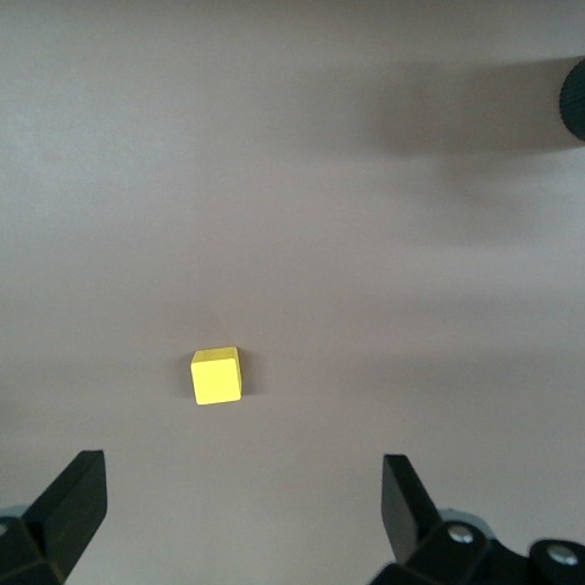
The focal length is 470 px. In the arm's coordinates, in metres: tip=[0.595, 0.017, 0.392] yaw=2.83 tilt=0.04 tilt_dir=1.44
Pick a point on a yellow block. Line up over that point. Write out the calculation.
Yellow block: at (216, 375)
Spot straight below the gripper: (264, 294)
Gap right in the image ≈ -0.054 m
Gap up in the image ≈ -0.083 m
Image right, in the arm's axes = (cos(yaw), sin(yaw)) = (cos(2.83), sin(2.83)) = (-0.952, 0.307)
Image up, in the arm's axes = (-sin(yaw), cos(yaw)) = (-0.307, -0.952)
Move = gap right · image right + gap up · image up = -0.054 · (-0.952, 0.307) + (-0.083) · (-0.307, -0.952) = (0.077, 0.062) m
Target = tip + move = (0.595, 0.017) + (0.077, 0.062) = (0.672, 0.079) m
Length of the move = √(0.077² + 0.062²) = 0.099 m
Lined up before moving (within 0.02 m)? 0.099 ≥ 0.02, so no
